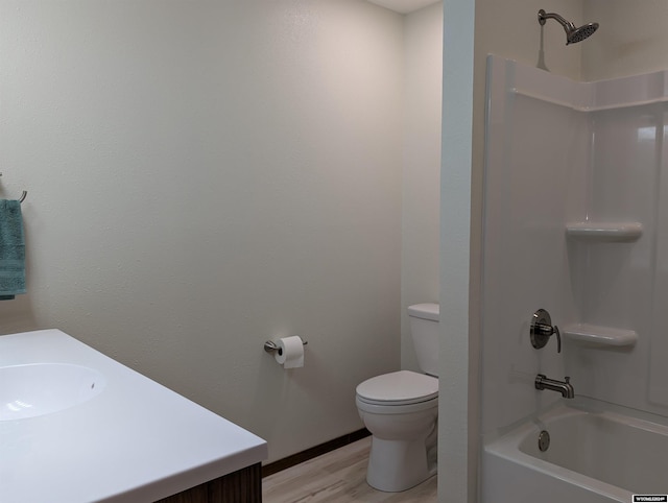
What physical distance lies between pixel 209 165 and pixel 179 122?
224mm

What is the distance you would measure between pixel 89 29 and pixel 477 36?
143 centimetres

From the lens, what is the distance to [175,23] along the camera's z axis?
2320 millimetres

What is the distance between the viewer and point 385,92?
3.19 metres

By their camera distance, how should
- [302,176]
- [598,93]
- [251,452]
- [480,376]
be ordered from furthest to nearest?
[302,176] > [598,93] > [480,376] > [251,452]

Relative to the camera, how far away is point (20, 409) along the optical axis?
143 centimetres

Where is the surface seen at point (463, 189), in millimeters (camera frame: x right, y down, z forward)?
(438, -209, 1860)

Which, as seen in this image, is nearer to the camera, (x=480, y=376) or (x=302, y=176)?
(x=480, y=376)

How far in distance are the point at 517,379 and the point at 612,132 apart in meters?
1.10

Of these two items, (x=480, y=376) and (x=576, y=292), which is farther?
(x=576, y=292)

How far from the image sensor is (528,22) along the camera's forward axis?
2014mm

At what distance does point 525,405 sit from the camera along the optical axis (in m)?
2.11

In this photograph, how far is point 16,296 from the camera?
6.50 ft

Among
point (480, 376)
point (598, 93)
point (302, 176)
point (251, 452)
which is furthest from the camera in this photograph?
point (302, 176)

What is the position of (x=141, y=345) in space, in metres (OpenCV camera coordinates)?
(-0.80, 0.39, 2.30)

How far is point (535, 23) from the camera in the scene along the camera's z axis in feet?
6.73

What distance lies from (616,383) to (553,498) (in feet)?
2.62

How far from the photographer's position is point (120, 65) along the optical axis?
2.18 metres

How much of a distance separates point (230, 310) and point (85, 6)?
1371 millimetres

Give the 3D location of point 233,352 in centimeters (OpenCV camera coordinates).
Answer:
(-47, 47, 260)

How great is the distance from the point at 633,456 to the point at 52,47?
2.67 m

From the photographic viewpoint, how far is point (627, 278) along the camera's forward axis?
227 cm

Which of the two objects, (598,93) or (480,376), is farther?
(598,93)
